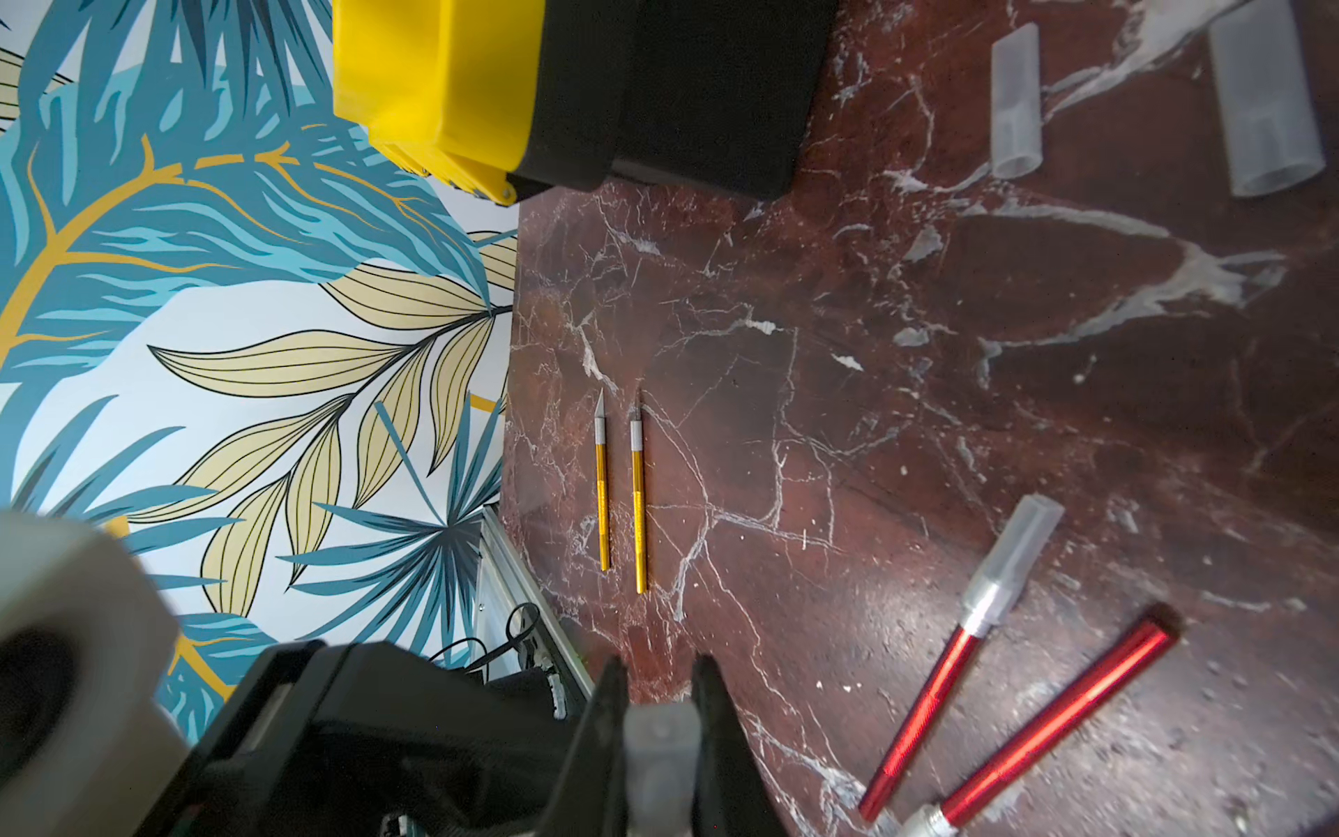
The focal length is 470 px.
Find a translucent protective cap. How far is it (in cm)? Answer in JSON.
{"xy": [992, 594], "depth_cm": 15.3}
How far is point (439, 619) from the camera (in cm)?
70.8
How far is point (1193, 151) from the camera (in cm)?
12.0
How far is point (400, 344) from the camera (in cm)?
58.3
